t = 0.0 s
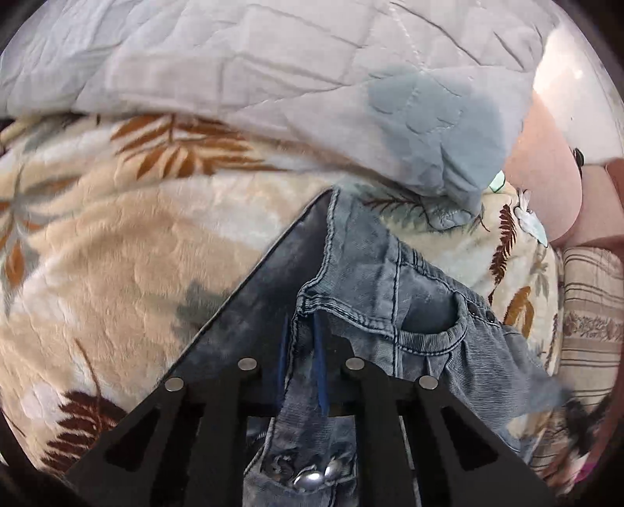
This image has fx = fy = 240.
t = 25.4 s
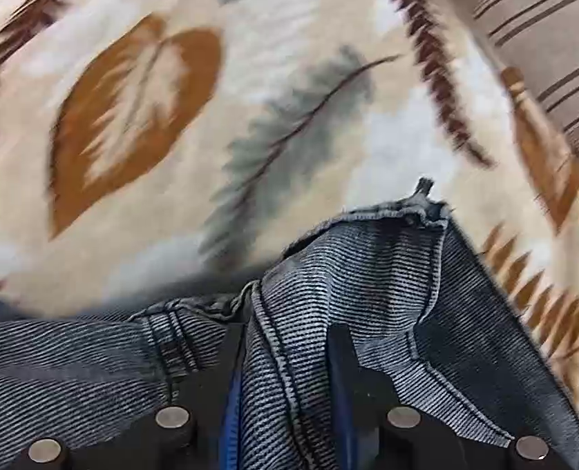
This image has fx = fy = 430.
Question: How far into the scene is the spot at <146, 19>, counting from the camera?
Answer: It's roughly 27.0 cm from the lens.

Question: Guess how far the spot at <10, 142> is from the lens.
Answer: Close to 21.2 cm.

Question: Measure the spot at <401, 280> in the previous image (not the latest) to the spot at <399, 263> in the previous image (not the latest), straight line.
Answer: Just about 1.2 cm.

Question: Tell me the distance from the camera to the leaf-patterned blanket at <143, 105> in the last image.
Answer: It's about 24.5 cm away.

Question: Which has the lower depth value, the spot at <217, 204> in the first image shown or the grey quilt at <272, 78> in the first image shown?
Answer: The grey quilt at <272, 78> in the first image shown is nearer the lens.

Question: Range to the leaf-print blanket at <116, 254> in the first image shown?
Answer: I'd estimate 12.3 cm.

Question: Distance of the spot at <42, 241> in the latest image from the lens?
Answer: 20.0 cm from the camera.

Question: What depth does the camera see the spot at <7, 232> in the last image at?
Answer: Roughly 19.7 cm from the viewpoint.

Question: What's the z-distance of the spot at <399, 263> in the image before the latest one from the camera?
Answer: It's 15.6 cm away.

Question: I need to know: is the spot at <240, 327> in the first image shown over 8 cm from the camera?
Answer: yes

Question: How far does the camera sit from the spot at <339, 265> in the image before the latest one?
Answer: Close to 14.0 cm.

